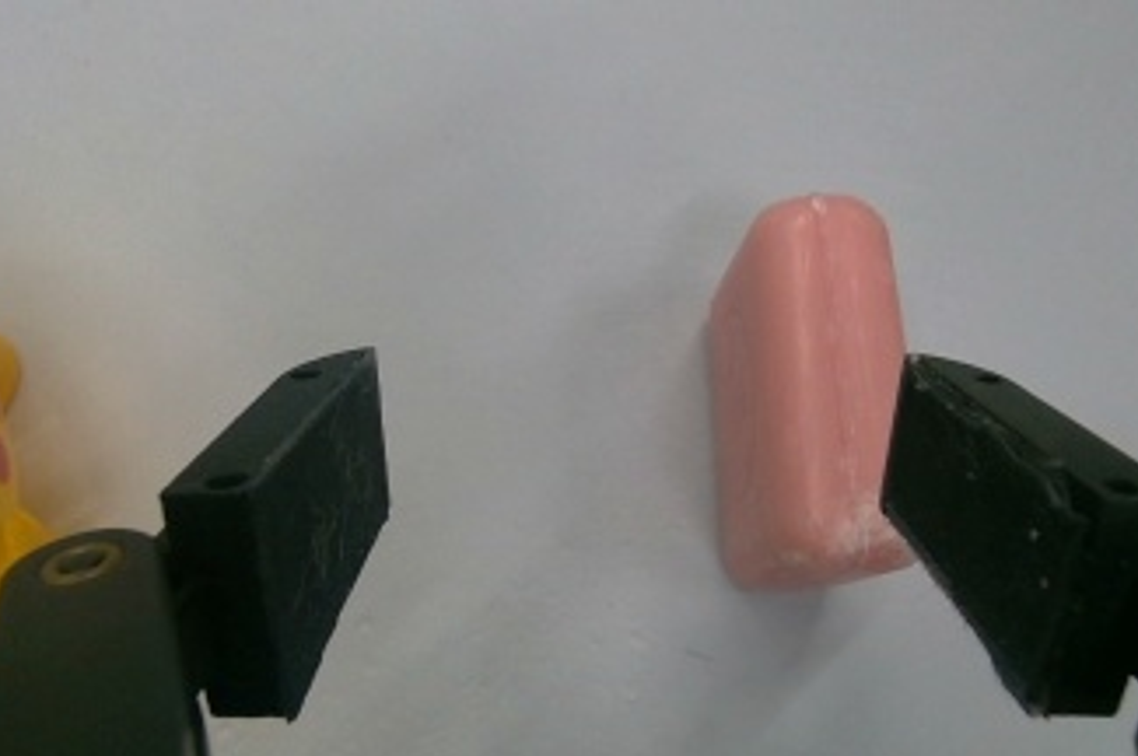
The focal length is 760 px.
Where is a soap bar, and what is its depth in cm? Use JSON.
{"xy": [807, 320], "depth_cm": 14.7}
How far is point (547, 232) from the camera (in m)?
0.210
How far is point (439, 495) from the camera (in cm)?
18.5
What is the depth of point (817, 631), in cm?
18.0
